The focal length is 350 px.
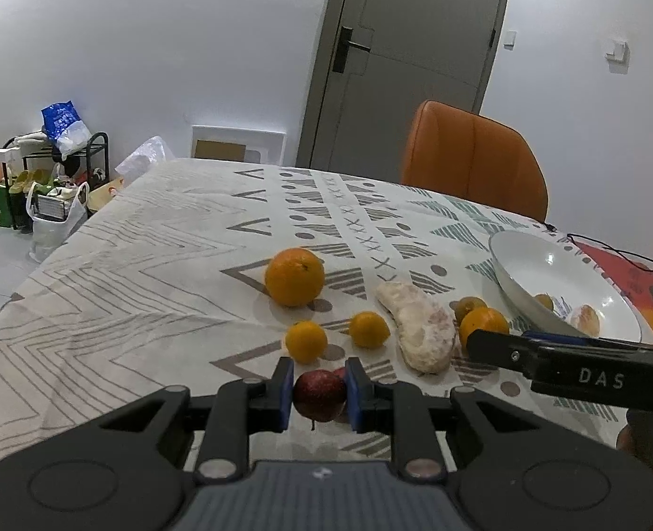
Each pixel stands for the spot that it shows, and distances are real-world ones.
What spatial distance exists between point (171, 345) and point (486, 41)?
2.02m

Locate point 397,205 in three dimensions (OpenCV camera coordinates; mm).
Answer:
(96, -81, 467)

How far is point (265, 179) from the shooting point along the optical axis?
1.537 feet

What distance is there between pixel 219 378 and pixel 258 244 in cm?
15.0

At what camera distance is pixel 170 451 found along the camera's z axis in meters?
0.07

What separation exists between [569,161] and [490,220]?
923 millimetres

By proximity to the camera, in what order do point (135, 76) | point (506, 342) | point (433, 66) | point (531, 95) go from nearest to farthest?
point (506, 342)
point (531, 95)
point (135, 76)
point (433, 66)

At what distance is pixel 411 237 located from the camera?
39.0 centimetres

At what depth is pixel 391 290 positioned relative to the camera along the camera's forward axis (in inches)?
10.97

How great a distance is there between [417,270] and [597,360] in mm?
207

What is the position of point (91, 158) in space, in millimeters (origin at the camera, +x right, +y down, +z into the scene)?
(-1221, -578, 1479)

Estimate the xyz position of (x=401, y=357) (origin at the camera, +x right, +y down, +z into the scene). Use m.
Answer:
(0.052, 0.063, 0.232)

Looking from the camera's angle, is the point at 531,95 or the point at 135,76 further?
the point at 135,76

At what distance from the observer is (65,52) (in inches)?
46.68

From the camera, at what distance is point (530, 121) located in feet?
4.18

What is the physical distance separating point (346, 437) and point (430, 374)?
82 mm

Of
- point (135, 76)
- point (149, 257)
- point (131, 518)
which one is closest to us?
point (131, 518)

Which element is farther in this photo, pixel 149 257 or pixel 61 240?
pixel 61 240

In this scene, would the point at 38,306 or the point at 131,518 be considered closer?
the point at 131,518

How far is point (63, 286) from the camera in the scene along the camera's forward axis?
210 millimetres

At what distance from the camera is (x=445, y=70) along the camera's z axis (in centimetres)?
154.3

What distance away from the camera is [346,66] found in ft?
4.94

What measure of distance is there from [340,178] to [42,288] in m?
0.44
